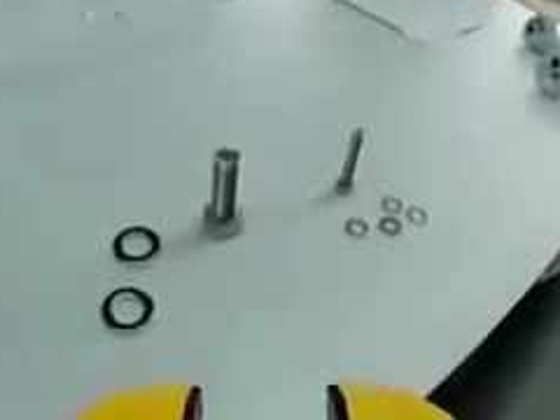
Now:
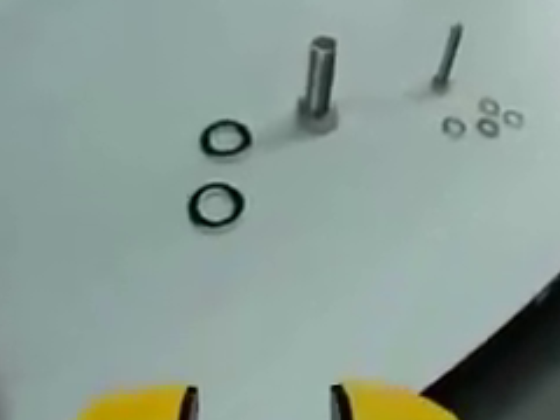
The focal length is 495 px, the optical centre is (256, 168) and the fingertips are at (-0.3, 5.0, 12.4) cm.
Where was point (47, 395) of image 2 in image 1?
out of view
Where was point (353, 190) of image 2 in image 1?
[257, 292]
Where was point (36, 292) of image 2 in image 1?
out of view
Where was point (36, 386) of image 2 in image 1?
out of view
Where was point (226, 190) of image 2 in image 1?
[137, 295]
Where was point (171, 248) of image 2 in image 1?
[83, 350]
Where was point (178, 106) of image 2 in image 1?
[93, 209]
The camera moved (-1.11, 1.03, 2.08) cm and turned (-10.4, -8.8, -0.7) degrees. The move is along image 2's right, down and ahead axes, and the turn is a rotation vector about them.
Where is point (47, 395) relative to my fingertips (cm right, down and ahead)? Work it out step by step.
Same point in image 1: out of view, so can't triangulate
Depth ≈ 23.5 cm
Right of the camera ≈ -11.5 cm
Down from the camera ≈ 12.5 cm
Offset = (right, down, depth) - fingertips = (-11.5, 12.5, 23.5) - (-0.3, 5.0, 12.4) = (-11.2, 7.5, 11.1) cm
Between the fingers? no
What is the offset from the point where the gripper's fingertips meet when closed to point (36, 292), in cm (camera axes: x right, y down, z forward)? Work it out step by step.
Same point in image 1: out of view, so can't triangulate
Depth ≈ 27.4 cm
Right of the camera ≈ -13.4 cm
Down from the camera ≈ 7.6 cm
Offset = (right, down, depth) - fingertips = (-13.4, 7.6, 27.4) - (-0.3, 5.0, 12.4) = (-13.1, 2.6, 15.0) cm
Between the fingers? no
